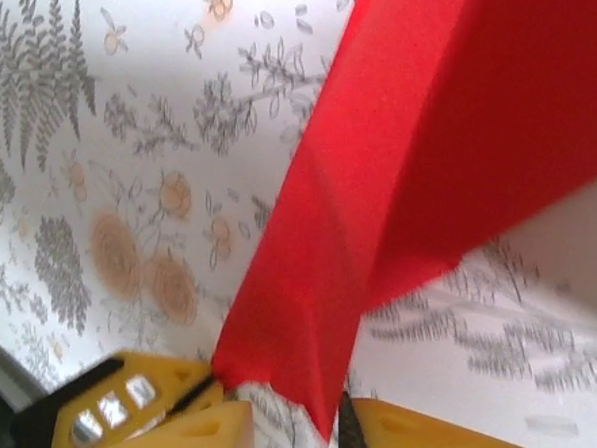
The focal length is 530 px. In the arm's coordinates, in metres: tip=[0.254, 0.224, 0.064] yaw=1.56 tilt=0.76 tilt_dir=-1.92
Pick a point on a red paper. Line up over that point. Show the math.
Red paper: pixel (504, 66)
Where the gripper would land: (441, 327)
Offset right in the picture ≈ 0.015 m
Offset up in the picture ≈ 0.062 m
Picture right, in the arm's axes = (cos(yaw), sin(yaw)) = (cos(1.56), sin(1.56)) = (0.011, 1.000)
Picture up, in the arm's axes = (-sin(yaw), cos(yaw)) = (-1.000, 0.011)
Move = offset right · picture right + offset up · picture up = 0.015 · (0.011, 1.000) + 0.062 · (-1.000, 0.011) = (-0.062, 0.016) m
Target = tip + move = (0.254, 0.224) + (-0.062, 0.016) = (0.192, 0.240) m
Distance to move = √((-0.062)² + 0.016²) = 0.064 m
Lined up to begin with (within 0.02 m)? 0.064 ≥ 0.02, so no
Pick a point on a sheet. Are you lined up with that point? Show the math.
Sheet: pixel (92, 73)
Where the gripper would land: (441, 327)
Offset right in the picture ≈ -0.155 m
Offset up in the picture ≈ 0.070 m
Picture right, in the arm's axes = (cos(yaw), sin(yaw)) = (cos(1.56), sin(1.56)) = (0.011, 1.000)
Picture up, in the arm's axes = (-sin(yaw), cos(yaw)) = (-1.000, 0.011)
Move = offset right · picture right + offset up · picture up = -0.155 · (0.011, 1.000) + 0.070 · (-1.000, 0.011) = (-0.072, -0.154) m
Target = tip + move = (0.254, 0.224) + (-0.072, -0.154) = (0.182, 0.070) m
Distance to move = √((-0.072)² + (-0.154)²) = 0.170 m
Lined up (within 0.02 m)? 0.170 ≥ 0.02, so no
